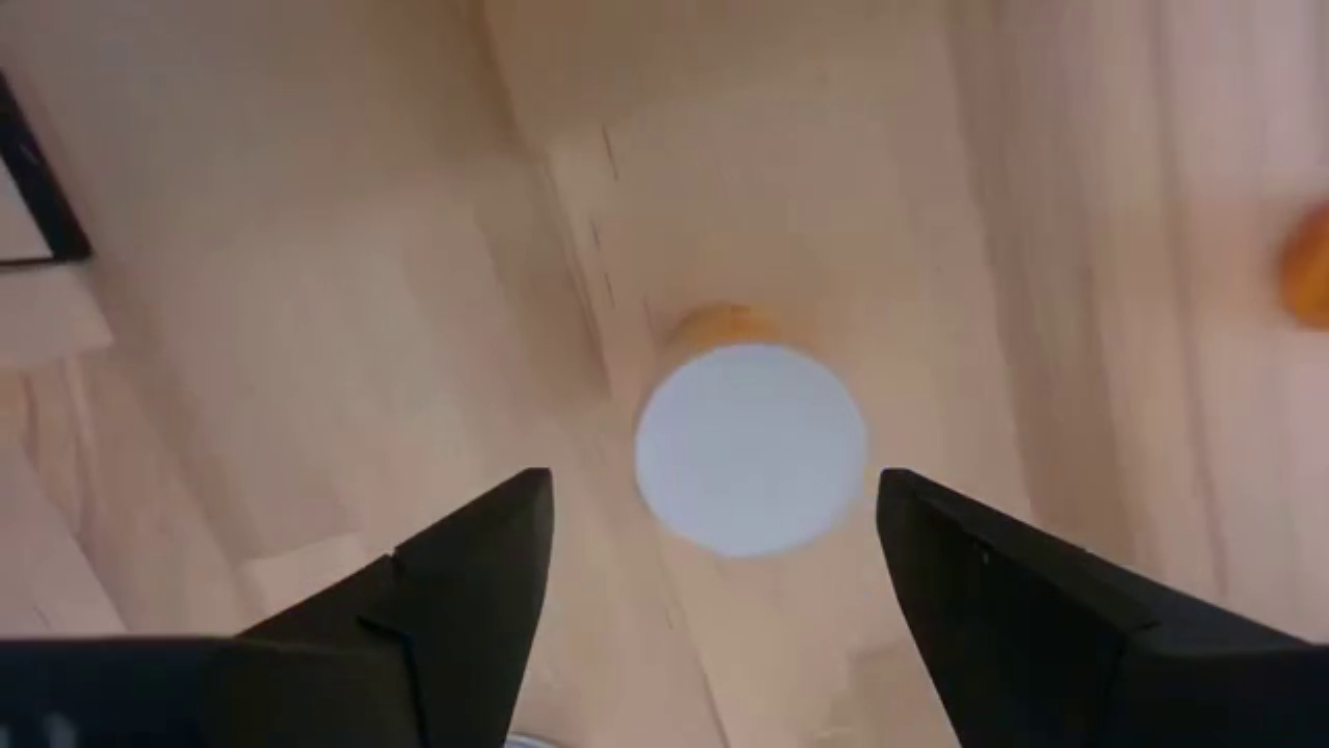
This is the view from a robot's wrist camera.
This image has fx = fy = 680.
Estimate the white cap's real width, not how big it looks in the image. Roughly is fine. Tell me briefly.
Measured across, the white cap comes to 4cm.
